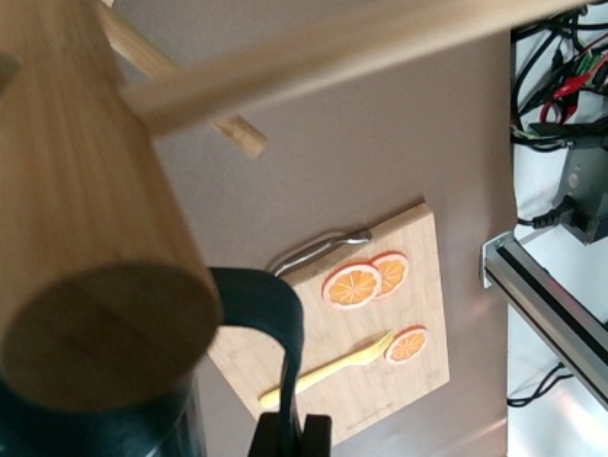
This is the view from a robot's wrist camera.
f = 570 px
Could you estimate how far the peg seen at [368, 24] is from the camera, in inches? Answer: About 3.3 inches.
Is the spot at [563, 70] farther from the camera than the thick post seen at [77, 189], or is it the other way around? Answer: The spot at [563, 70].
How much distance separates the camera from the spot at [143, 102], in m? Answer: About 0.087 meters.
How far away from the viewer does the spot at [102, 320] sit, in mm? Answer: About 61 millimeters.
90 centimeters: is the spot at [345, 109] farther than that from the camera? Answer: No.
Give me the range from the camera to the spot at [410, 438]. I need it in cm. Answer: About 84.4 centimeters.
